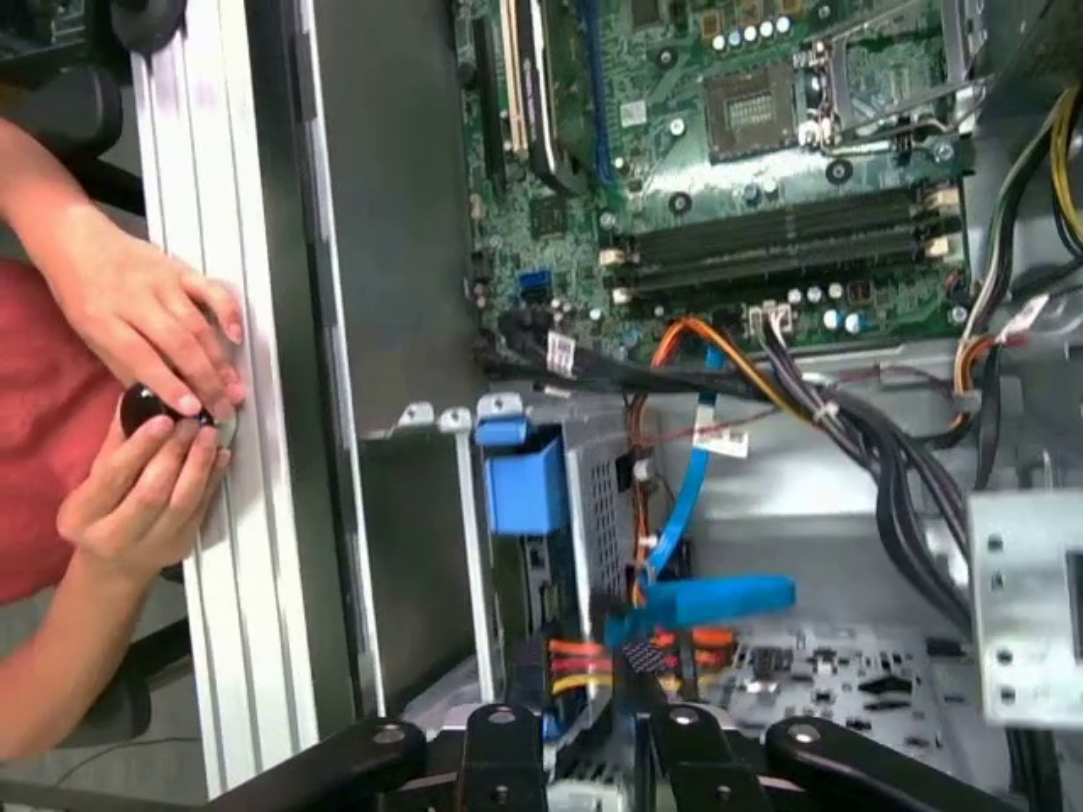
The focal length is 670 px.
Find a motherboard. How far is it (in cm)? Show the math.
Location: (723, 161)
Edges: (467, 180), (960, 180)
Span in the image = 960 − 467 = 493 px
Actual span ≈ 24.9 cm
Distance = focal length × actual span / span in the image = 670 × 24.9 / 493 = 33.8 cm
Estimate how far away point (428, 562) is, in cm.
32.0
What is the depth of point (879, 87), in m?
0.305
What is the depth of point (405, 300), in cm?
30.3
